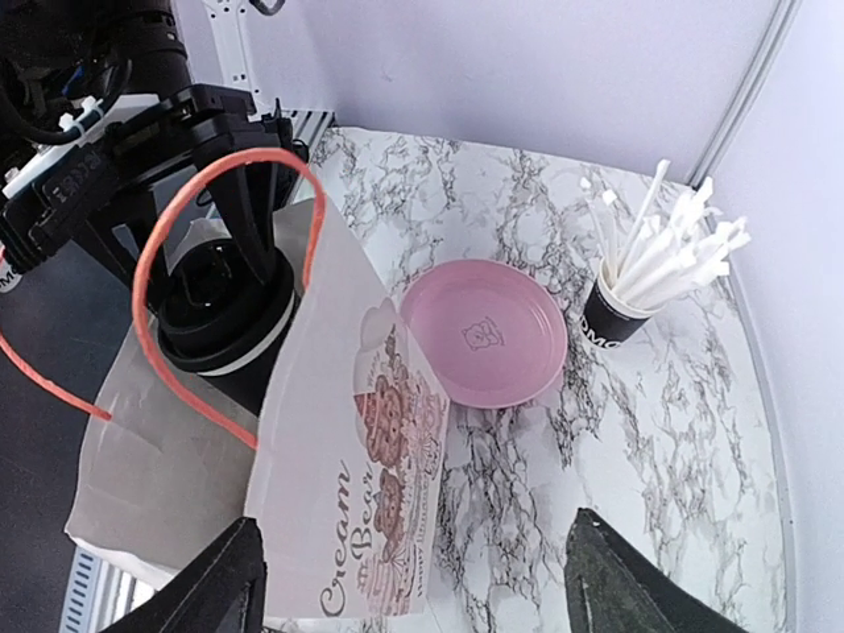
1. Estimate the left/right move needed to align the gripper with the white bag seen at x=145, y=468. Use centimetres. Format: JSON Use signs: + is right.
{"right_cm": -15.7}
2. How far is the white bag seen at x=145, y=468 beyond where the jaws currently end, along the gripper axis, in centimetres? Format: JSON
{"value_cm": 10.2}
